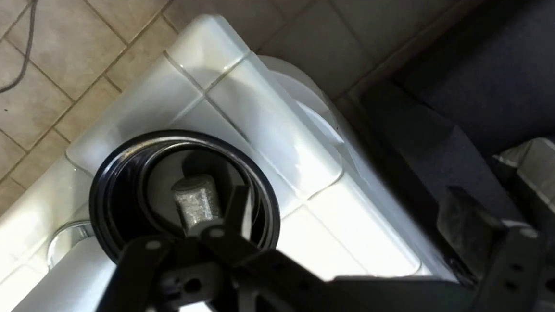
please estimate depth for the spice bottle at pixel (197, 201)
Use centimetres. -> It's about 34.2 cm away.
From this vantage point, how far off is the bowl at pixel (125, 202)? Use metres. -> 0.365 m, roughly.
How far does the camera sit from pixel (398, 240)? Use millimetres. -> Approximately 399 mm.
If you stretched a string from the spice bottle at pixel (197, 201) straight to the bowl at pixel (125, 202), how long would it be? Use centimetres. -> Best guess: 8.3 cm.
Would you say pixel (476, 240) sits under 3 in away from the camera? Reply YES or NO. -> NO
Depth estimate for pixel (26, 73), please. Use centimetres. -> Close to 126.7 cm.
